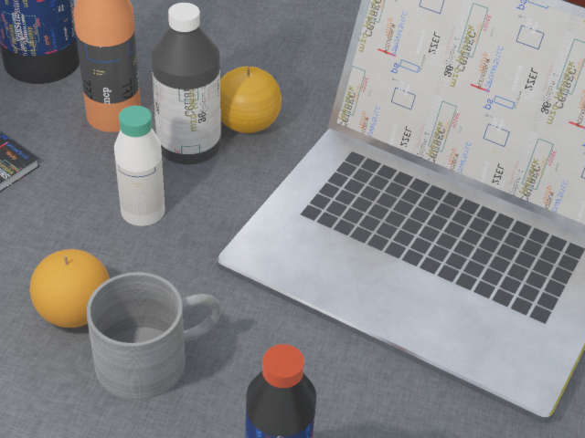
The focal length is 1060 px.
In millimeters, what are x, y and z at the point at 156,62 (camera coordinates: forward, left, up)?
(1054, 134, 155)

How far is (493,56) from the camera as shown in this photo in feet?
3.46

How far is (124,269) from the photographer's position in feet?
3.37

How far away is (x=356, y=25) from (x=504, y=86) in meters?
0.17

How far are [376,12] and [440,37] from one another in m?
0.07

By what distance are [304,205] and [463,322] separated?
0.677ft

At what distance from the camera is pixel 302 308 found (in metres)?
1.00

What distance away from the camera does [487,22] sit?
104.7cm

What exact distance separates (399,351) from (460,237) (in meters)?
0.15

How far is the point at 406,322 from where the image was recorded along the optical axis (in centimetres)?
98.0

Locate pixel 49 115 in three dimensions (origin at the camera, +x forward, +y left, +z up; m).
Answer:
(1.177, 0.267, 0.114)

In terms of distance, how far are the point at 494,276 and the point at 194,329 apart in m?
0.29

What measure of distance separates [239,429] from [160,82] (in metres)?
0.36

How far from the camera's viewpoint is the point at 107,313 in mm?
937

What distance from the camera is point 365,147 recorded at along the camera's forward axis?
1145 millimetres

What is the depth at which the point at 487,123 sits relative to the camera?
42.49 inches

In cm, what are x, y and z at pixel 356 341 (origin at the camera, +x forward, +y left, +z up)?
(97.7, -5.9, -11.3)

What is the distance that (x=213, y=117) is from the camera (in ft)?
3.62
